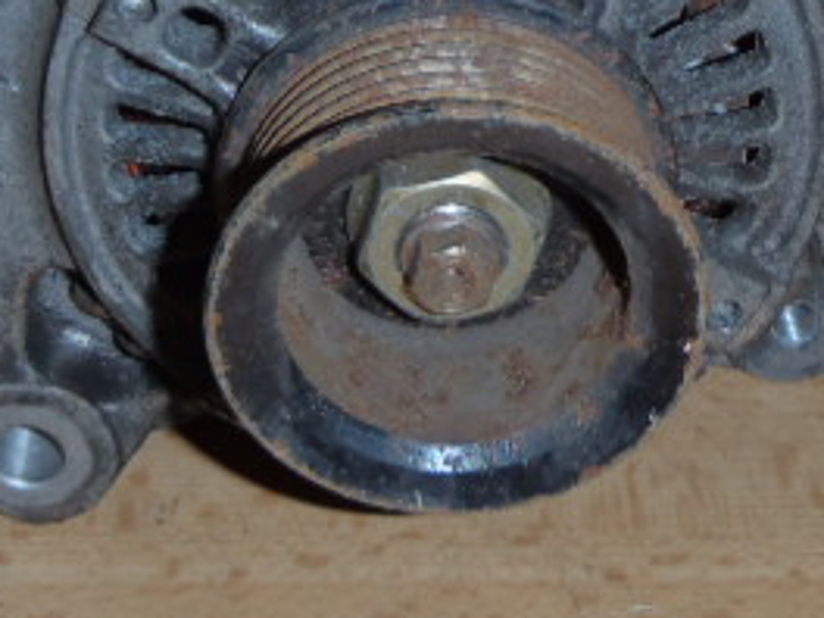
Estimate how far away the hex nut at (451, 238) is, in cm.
29.1
